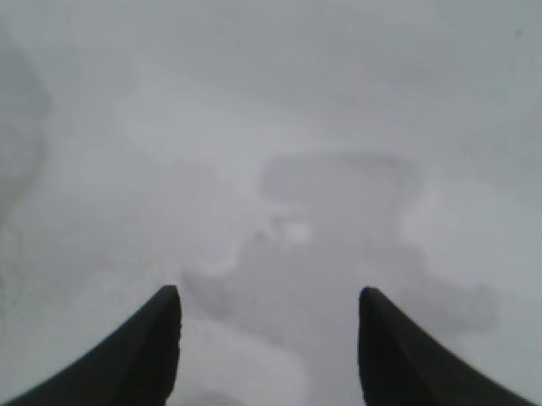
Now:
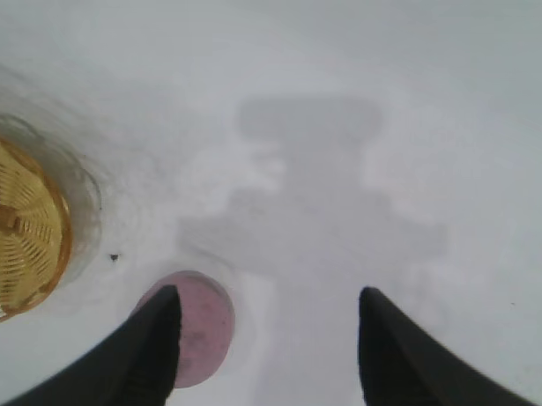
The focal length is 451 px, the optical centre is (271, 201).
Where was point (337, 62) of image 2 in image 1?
[352, 168]
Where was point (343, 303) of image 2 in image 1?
out of view
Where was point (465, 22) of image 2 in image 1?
[492, 115]
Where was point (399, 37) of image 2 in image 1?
[419, 136]
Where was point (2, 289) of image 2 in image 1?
out of view
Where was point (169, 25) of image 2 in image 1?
[170, 142]
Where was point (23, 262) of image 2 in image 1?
out of view
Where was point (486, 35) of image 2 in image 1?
[518, 127]
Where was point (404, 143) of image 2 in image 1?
[437, 252]
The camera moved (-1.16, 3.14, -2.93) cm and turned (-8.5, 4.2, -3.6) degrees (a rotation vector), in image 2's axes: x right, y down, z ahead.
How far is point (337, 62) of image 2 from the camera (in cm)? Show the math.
Same point in image 1: (352, 168)
Lens distortion: small
Corrected for the turn = (352, 168) rotated by (8.5, -4.2, 3.6) degrees = (324, 104)
Parallax in y = 104 - 62 = 42 px
Pixels from centre = 104 - 201 = -97 px
Depth = (focal length × move down - pixels from centre × move ahead) / parallax = (451 × 3.14 - (-97) × (-2.93)) / 42 = (1416.14 - 284.21) / 42 = 1131.93 / 42 = 27.0 cm
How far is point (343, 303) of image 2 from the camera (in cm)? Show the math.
Same point in image 1: out of view, so can't triangulate
Depth by eye ≈ 28.3 cm
